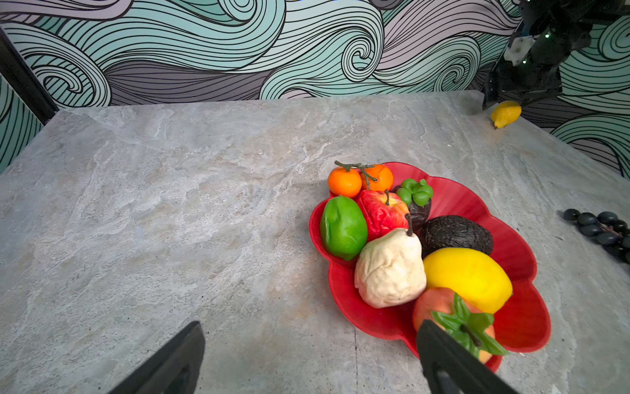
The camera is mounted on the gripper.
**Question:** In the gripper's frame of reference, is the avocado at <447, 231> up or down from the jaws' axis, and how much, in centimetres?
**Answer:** down 5.9

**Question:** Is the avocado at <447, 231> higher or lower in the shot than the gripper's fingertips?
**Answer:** Higher.

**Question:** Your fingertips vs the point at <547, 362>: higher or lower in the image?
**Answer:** Higher.

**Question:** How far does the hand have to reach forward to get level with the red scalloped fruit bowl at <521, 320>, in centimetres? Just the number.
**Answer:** 7.9

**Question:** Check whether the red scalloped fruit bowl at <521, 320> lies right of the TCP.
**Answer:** Yes.

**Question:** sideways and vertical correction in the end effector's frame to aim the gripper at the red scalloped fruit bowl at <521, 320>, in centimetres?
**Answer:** right 20.6, down 10.3

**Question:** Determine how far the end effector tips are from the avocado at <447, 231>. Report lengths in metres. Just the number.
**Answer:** 0.235

